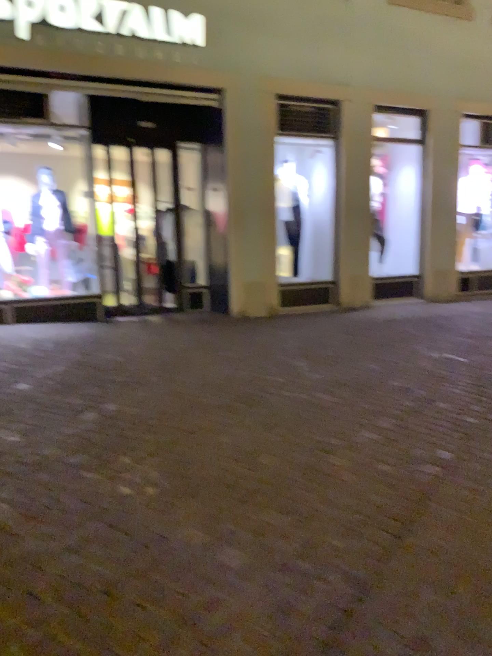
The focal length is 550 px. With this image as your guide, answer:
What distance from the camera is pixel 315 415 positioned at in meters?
3.45

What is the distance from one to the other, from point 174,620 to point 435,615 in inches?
34.2

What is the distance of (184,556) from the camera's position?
2.04 meters

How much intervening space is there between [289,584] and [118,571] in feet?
1.98

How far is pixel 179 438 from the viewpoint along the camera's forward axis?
9.96 feet

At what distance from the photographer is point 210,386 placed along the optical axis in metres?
3.90

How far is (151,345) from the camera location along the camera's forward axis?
486cm

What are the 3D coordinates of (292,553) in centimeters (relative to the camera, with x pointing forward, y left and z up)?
(209, -18, -88)

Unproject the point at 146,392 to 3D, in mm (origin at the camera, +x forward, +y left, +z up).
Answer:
(3711, 669, -482)

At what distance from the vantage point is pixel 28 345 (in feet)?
15.0

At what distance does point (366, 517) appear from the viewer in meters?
2.35

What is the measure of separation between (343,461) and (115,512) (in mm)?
1191

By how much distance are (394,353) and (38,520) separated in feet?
11.4

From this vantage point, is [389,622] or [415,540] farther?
[415,540]

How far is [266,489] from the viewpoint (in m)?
2.54

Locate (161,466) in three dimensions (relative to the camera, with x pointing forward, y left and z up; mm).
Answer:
(2699, 411, -716)

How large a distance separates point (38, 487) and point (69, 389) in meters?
1.27

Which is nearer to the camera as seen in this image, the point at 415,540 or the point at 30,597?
the point at 30,597

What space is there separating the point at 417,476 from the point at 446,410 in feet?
3.34

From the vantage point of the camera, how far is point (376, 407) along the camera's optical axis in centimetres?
361
